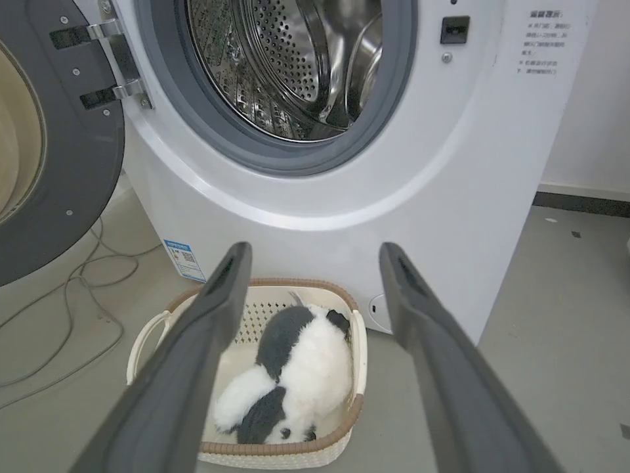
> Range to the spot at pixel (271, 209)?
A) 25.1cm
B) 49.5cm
B
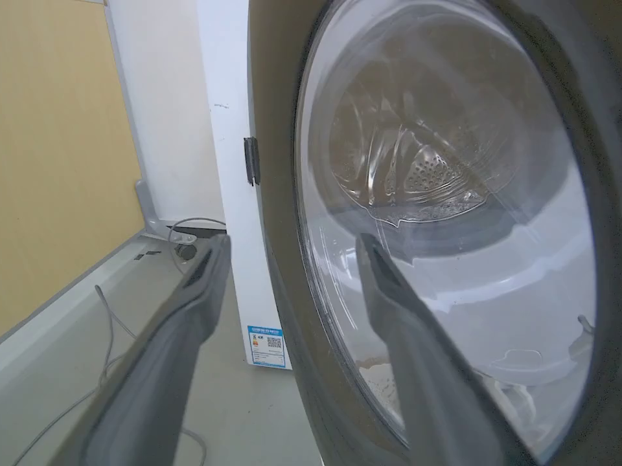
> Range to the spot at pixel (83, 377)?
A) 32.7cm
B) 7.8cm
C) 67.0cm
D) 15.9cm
C
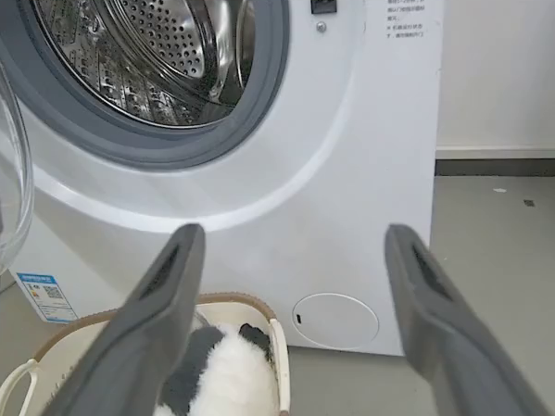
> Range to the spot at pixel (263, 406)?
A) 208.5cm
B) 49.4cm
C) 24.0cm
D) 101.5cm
B
